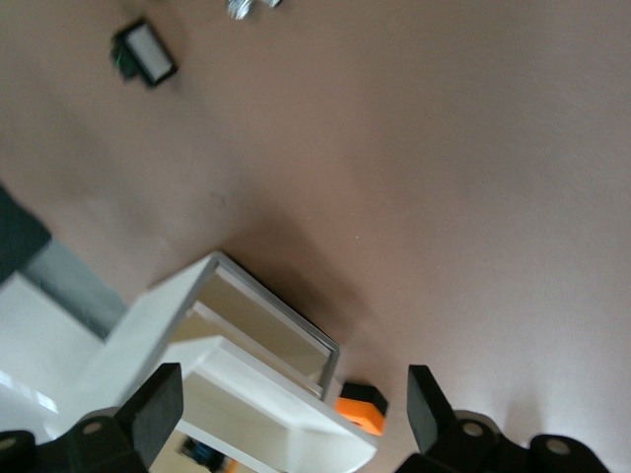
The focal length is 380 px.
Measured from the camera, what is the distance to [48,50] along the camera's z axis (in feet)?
1.31

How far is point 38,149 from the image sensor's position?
21.73 inches

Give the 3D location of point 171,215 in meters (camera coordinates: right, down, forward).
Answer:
(-0.213, -0.037, 0.550)

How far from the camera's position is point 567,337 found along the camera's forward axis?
430 mm

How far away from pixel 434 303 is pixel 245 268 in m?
0.28

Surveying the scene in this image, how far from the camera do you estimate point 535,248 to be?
1.172 feet

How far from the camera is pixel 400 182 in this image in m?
0.36

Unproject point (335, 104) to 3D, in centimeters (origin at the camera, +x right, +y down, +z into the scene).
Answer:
(1.5, -11.6, 32.5)

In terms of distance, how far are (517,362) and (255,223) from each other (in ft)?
1.27

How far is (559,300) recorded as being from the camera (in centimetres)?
39.3

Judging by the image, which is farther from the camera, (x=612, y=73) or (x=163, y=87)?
(x=163, y=87)

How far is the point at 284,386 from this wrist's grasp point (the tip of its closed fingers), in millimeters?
264

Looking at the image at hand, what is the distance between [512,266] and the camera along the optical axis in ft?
1.26

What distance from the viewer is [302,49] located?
30.0 centimetres

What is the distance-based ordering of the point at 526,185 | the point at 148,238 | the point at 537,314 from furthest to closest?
the point at 148,238 > the point at 537,314 > the point at 526,185

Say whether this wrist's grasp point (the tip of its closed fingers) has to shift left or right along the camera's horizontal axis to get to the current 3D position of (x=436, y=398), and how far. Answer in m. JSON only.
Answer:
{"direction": "right", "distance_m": 0.048}

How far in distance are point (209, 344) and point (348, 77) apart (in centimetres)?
28.2

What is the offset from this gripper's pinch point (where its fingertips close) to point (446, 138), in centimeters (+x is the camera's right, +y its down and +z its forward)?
(11.4, -14.5, 14.5)

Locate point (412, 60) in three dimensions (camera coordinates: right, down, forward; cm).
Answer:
(6.8, -13.0, 27.5)

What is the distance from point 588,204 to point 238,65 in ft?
1.03

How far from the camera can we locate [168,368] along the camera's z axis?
0.469 feet

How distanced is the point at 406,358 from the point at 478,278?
243mm

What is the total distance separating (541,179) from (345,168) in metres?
0.17

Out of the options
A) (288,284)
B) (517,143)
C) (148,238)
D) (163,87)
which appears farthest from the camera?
(148,238)

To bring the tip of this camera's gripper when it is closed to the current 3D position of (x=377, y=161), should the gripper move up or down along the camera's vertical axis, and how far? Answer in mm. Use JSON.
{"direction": "up", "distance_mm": 135}

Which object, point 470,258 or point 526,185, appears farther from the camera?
point 470,258

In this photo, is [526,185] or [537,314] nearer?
[526,185]
